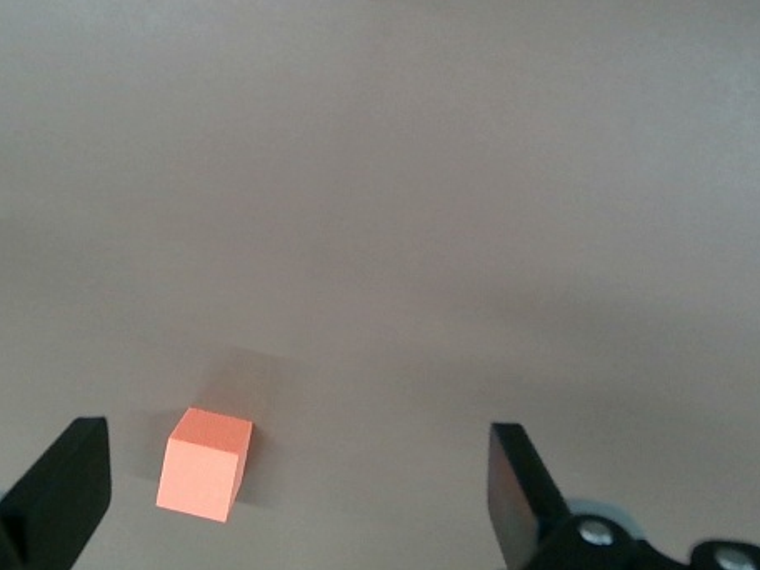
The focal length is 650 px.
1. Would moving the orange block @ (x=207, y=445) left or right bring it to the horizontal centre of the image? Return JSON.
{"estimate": "right"}
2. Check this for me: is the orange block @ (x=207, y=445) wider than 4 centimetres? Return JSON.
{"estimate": true}
